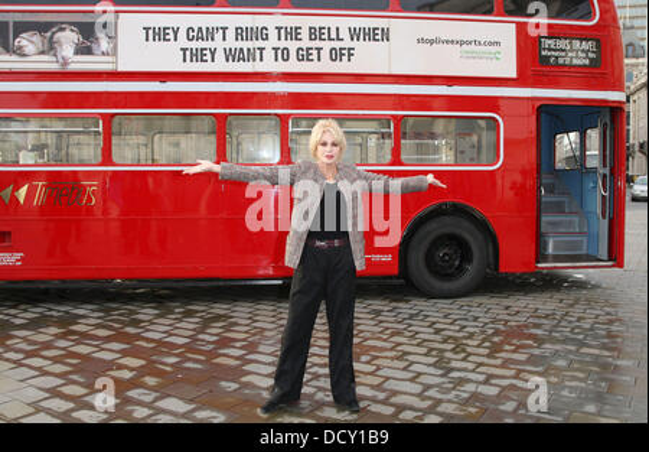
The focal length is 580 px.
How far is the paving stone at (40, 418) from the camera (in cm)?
357.6
